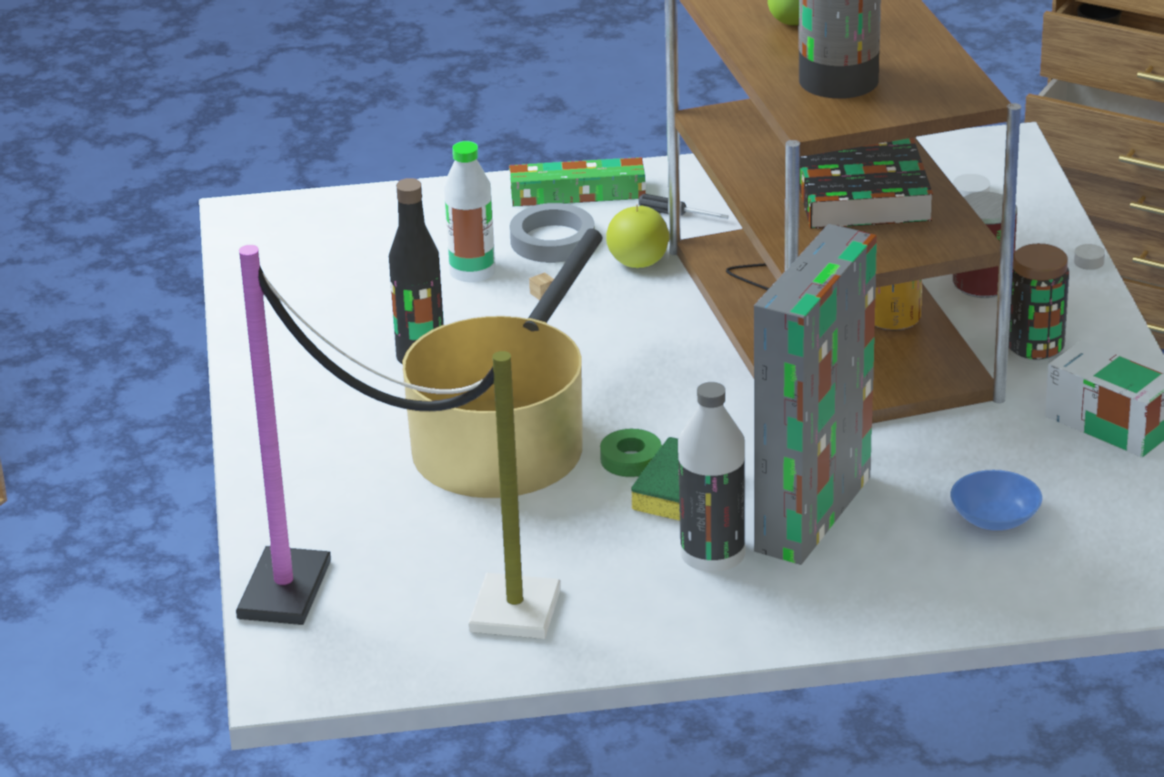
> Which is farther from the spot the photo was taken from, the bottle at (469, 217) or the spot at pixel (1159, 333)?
The spot at pixel (1159, 333)
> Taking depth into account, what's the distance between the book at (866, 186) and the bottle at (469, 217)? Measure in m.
0.52 m
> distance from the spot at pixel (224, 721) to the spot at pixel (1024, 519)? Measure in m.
1.58 m
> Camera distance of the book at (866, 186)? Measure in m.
3.45 m
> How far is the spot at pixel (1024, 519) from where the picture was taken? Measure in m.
3.25 m
